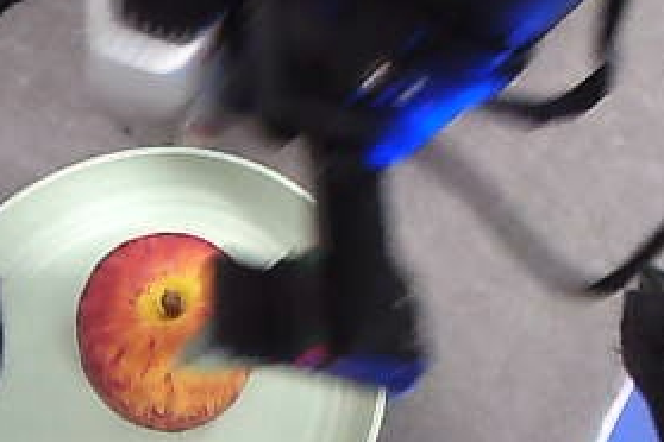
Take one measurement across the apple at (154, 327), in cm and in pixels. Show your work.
Actual size: about 7.4 cm
Edge pixels: (135, 237), (177, 430)
Size in the image = sqrt((177 - 135)^2 + (430 - 237)^2) = 198 px
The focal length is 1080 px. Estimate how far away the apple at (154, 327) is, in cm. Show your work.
Distance from the camera = focal length * actual size / size in the image = 1080 * 7.4 / 198 = 40.4 cm
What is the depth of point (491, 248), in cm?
48.5
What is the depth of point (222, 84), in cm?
23.5
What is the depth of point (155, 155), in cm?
49.3
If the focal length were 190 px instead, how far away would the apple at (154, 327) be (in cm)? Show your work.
Distance from the camera = focal length * actual size / size in the image = 190 * 7.4 / 198 = 7.1 cm
